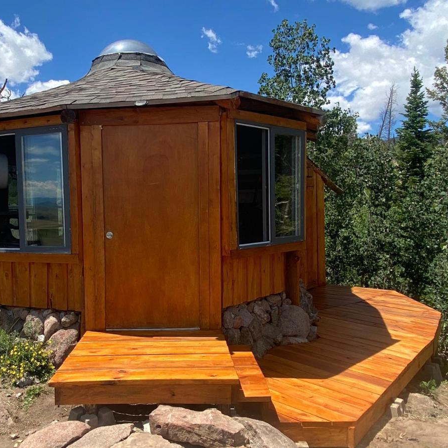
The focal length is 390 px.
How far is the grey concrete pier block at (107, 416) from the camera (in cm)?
302.3
